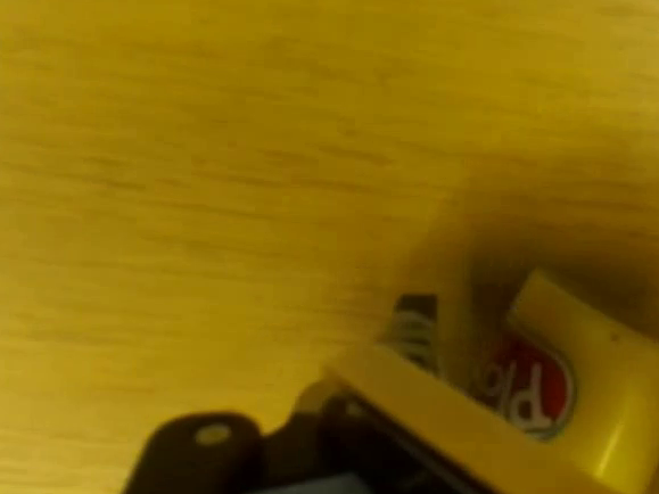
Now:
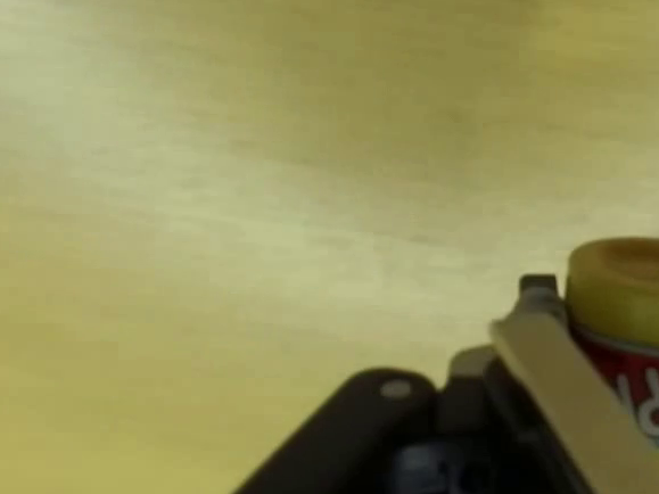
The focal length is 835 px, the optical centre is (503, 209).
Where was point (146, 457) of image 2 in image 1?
out of view
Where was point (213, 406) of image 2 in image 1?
out of view
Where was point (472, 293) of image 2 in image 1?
out of view
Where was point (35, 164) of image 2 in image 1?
out of view
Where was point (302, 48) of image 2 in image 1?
out of view
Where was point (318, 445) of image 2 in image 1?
on the gripper
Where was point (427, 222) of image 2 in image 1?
out of view
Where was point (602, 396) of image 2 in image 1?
on the gripper
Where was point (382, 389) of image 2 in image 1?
on the gripper
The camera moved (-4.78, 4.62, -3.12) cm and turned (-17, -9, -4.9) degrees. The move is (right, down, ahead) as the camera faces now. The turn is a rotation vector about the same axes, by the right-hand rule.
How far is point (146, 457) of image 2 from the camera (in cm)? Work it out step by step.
Same point in image 1: out of view, so can't triangulate
Depth ≈ 34.5 cm
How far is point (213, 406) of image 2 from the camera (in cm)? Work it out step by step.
Same point in image 1: out of view, so can't triangulate
Depth ≈ 32.6 cm
